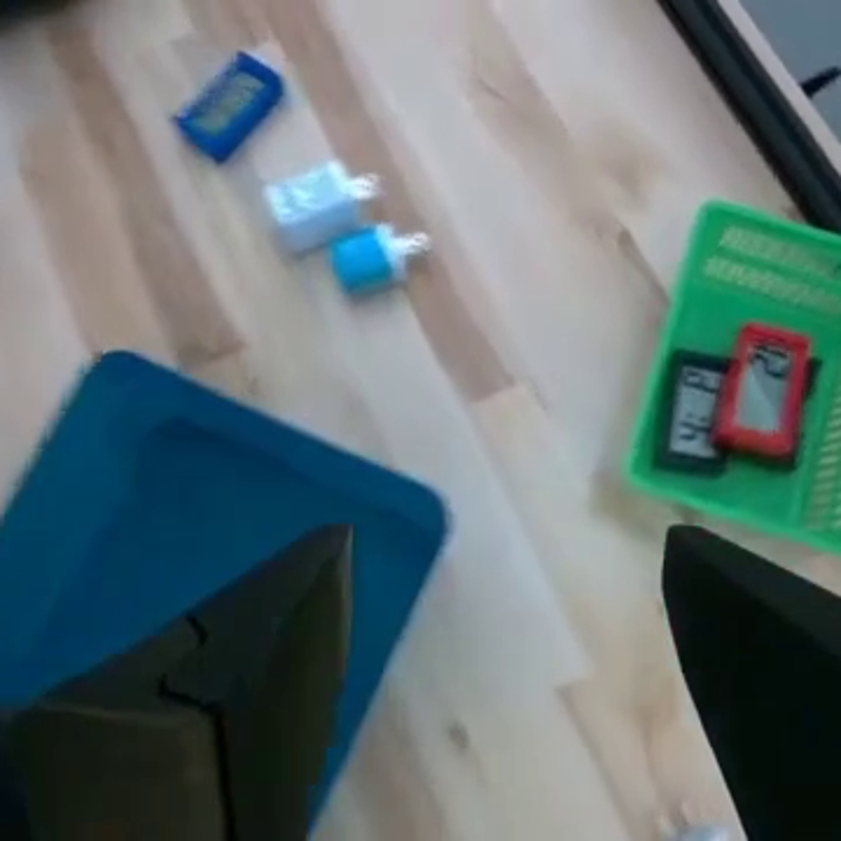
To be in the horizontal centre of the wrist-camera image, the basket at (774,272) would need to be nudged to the left.
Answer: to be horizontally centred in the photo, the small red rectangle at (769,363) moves left.
